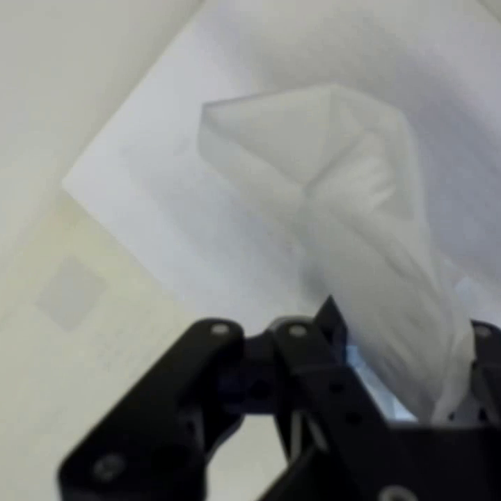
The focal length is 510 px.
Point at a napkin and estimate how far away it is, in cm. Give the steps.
Location: (332, 188)
Edge pixels: (269, 93), (475, 351)
Span in pixels = √((475 − 269)² + (351 − 93)²) = 330 px
Actual span ≈ 8.9 cm
Depth = focal length × actual span ÷ span in pixels = 510 × 8.9 ÷ 330 = 13.8 cm
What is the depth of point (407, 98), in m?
0.176
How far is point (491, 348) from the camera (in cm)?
12.2
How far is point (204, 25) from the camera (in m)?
0.182
